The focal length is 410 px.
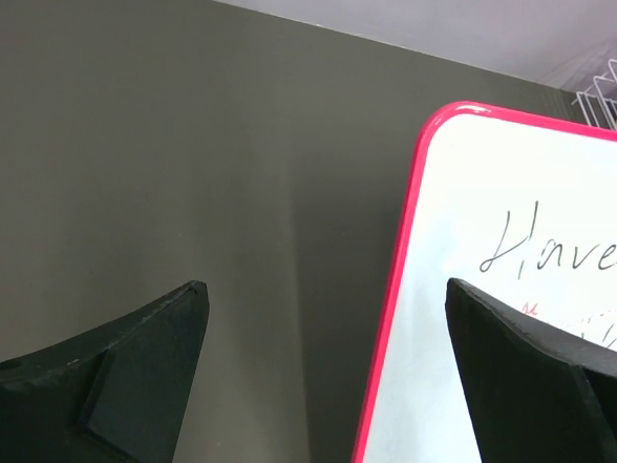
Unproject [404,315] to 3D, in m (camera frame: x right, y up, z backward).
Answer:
(0.052, -0.046, -0.220)

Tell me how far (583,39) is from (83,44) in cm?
57.9

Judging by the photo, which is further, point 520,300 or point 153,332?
point 520,300

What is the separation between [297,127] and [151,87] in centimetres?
13.8

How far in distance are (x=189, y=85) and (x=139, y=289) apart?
0.646 ft

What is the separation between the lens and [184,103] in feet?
1.245

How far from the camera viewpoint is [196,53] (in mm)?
404

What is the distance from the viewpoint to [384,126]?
45.2 centimetres

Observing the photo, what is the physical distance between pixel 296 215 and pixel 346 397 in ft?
0.532

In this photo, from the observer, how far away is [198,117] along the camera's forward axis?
1.245 feet

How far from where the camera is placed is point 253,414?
30.4cm

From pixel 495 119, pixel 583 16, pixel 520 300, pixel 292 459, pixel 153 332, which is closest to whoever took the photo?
pixel 153 332

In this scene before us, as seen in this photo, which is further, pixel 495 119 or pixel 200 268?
pixel 200 268

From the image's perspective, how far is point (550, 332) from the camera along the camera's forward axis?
0.091 meters

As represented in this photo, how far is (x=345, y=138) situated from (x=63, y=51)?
0.873ft

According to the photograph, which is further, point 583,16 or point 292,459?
point 583,16

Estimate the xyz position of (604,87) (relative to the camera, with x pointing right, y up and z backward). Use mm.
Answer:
(439, 213, -589)

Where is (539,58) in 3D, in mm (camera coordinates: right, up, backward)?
(313, 234, -542)

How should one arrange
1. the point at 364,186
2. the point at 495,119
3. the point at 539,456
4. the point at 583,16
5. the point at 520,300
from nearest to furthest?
the point at 539,456, the point at 495,119, the point at 520,300, the point at 364,186, the point at 583,16

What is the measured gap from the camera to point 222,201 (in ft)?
1.174

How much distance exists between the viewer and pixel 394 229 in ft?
1.337

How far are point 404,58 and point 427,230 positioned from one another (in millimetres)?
369

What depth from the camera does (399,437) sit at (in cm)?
24.6
